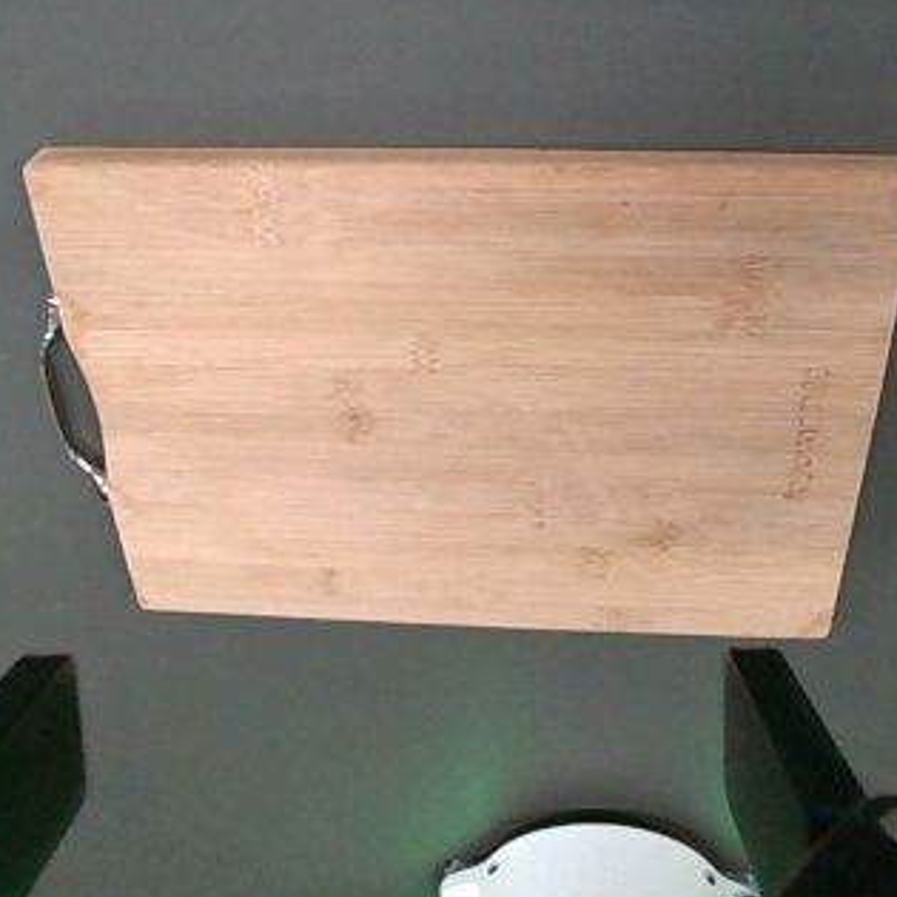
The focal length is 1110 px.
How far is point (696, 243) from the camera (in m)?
0.408
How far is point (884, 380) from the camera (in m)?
0.448
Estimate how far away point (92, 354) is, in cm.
45.8
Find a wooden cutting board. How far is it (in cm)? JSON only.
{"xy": [468, 388], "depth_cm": 45.1}
